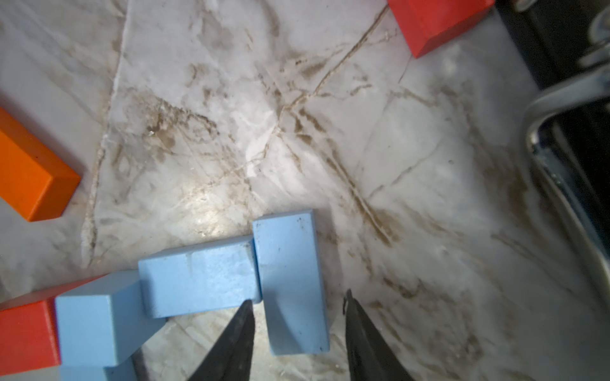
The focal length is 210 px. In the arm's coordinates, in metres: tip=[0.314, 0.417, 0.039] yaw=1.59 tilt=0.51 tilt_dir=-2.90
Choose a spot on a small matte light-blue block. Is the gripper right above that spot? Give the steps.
Small matte light-blue block: at (287, 257)
Where the gripper would land: (302, 308)
Gap right in the image ≈ -0.007 m
Gap up in the image ≈ 0.022 m
Image right, in the arm's axes = (cos(yaw), sin(yaw)) = (cos(1.59), sin(1.59)) = (-0.019, 1.000)
Image up, in the arm's axes = (-sin(yaw), cos(yaw)) = (-1.000, -0.019)
Move = gap right × image right + gap up × image up = -0.007 × (-0.019, 1.000) + 0.022 × (-1.000, -0.019) = (-0.022, -0.007) m
New position = tip + move = (0.314, 0.417) + (-0.022, -0.007) = (0.292, 0.410) m
Distance to move = √((-0.022)² + (-0.007)²) = 0.023 m
Lined up (within 0.02 m)? 0.023 ≥ 0.02, so no
